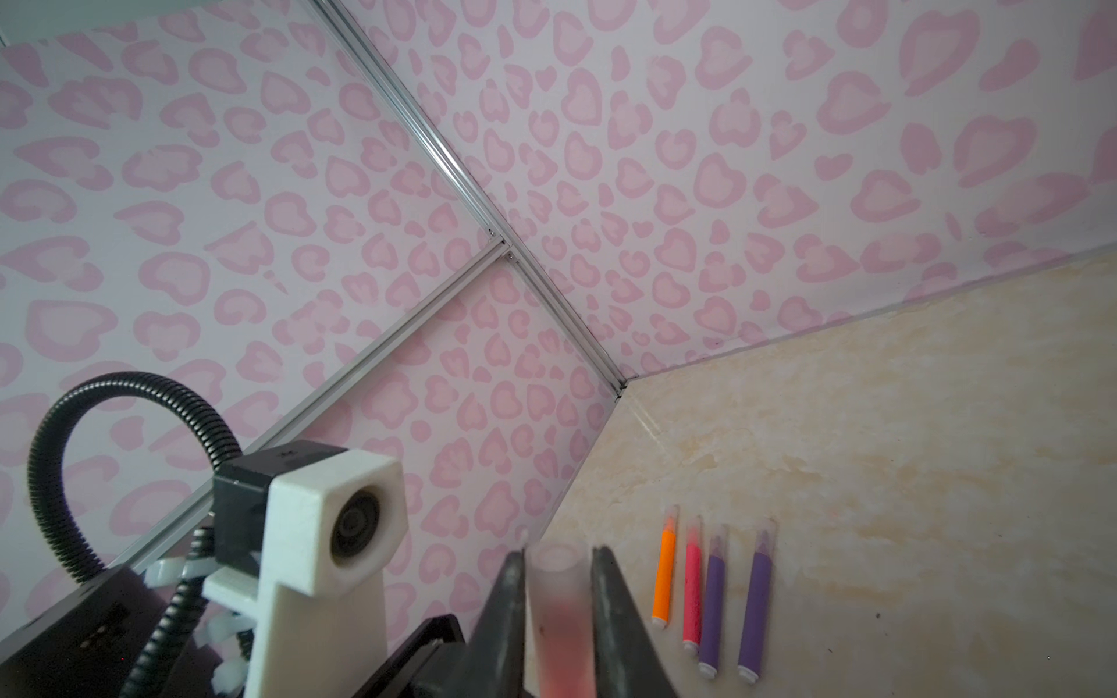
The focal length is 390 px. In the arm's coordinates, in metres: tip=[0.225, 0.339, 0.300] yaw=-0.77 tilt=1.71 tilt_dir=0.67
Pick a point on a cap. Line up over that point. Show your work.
Cap: at (557, 610)
Where the gripper would land: (550, 573)
Error right in the image ≈ -0.004 m
Error up in the image ≈ -0.003 m
Image right, in the arm's axes = (cos(yaw), sin(yaw)) = (cos(-0.77), sin(-0.77)) = (0.718, -0.696)
Image up, in the arm's axes = (-sin(yaw), cos(yaw)) = (0.696, 0.718)
Move = error right × image right + error up × image up = -0.004 × (0.718, -0.696) + (-0.003) × (0.696, 0.718) = (-0.005, 0.001) m
Goal = tip + move = (0.225, 0.339) + (-0.005, 0.001) = (0.220, 0.340) m
Length of the move = √((-0.005)² + 0.001²) = 0.005 m
Already lined up (within 0.02 m)? 0.005 < 0.02, so yes
